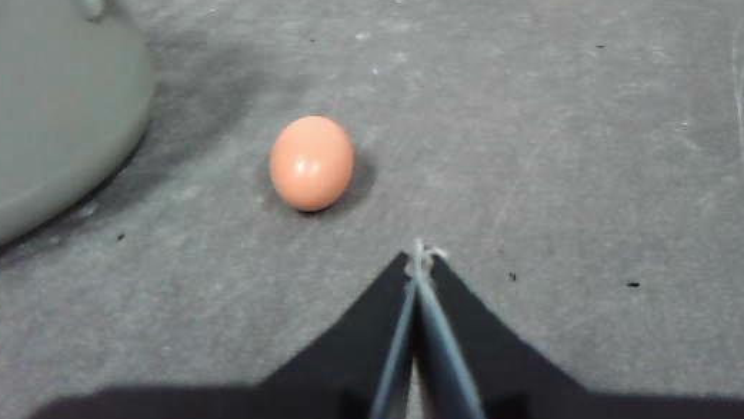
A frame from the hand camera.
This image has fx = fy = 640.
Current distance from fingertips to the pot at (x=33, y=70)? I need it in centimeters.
23.8
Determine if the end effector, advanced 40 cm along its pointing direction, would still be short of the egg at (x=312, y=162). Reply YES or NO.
NO
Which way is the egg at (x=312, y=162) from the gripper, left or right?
left
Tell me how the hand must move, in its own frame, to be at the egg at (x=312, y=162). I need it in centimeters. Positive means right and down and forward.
-5.5, 5.2, 17.5
